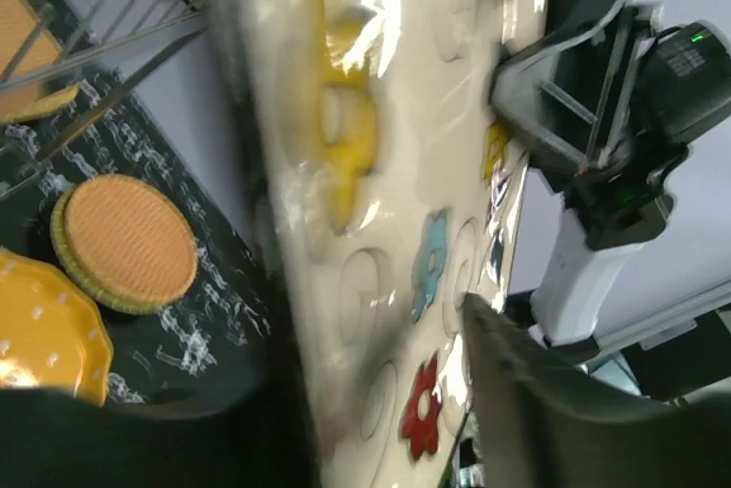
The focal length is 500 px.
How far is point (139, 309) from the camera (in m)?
0.588
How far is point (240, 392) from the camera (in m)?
0.066
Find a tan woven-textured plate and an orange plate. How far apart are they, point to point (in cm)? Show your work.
Tan woven-textured plate: pixel (131, 238), depth ≈ 62.6 cm
Orange plate: pixel (55, 342), depth ≈ 46.9 cm
Offset in the image plane ≈ 9.7 cm
Depth offset = 62.6 − 46.9 = 15.7 cm
Straight-line distance = √(offset in the image plane² + depth offset²) = √(9.7² + 15.7²) = 18.5 cm
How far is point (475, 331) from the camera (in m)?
0.114
